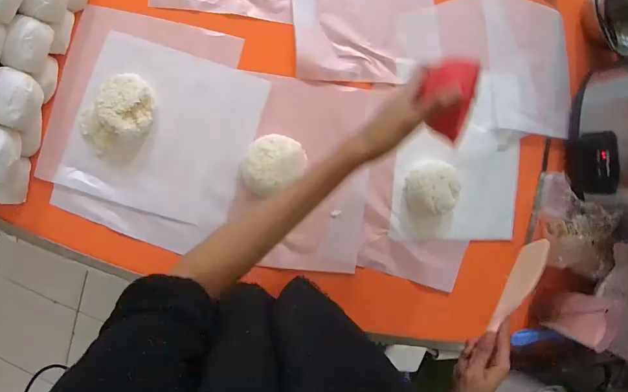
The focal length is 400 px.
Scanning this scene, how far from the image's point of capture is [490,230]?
2.106 ft

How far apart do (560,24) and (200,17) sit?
74.6 cm

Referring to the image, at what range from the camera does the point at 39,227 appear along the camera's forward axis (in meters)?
0.483

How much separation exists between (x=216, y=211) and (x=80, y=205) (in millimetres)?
194

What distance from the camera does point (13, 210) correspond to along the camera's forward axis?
1.502 ft

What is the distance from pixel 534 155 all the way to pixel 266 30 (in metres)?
0.529

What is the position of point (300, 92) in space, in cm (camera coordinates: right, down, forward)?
(-1.8, -14.7, 55.5)

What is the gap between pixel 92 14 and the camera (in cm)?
46.3

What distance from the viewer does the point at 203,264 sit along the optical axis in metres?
0.360

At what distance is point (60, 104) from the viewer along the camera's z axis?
468 mm

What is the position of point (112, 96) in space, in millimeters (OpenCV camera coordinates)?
(-251, -121, 443)

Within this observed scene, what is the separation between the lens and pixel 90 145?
484 millimetres

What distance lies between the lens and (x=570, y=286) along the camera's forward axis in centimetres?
62.7

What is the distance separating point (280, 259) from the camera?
557 millimetres

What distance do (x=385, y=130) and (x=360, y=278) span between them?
284mm

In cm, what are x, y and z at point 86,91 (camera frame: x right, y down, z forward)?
(-31.7, -14.1, 47.7)

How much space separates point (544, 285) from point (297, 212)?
55.1 centimetres
